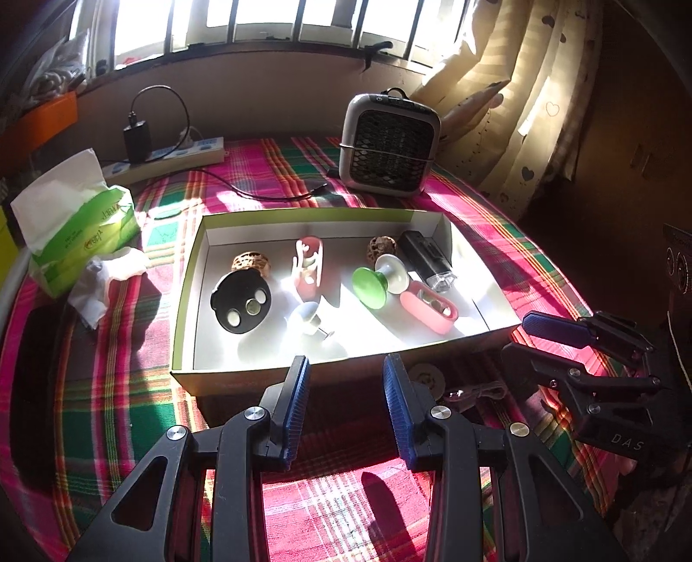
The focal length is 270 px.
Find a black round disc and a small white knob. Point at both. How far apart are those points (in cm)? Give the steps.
Black round disc: at (241, 302), depth ≈ 16.6 cm
Small white knob: at (306, 318), depth ≈ 16.3 cm
Offset across the image ≈ 4.6 cm
Depth offset = 16.6 − 16.3 = 0.3 cm
Total distance = √(offset across the image² + depth offset²) = √(4.6² + 0.3²) = 4.6 cm
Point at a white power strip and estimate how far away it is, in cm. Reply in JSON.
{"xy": [173, 157], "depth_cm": 31.0}
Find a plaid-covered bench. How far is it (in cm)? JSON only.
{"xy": [130, 414], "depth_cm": 11.8}
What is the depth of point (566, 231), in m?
0.692
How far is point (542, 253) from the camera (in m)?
0.335
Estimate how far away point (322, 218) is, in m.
0.236
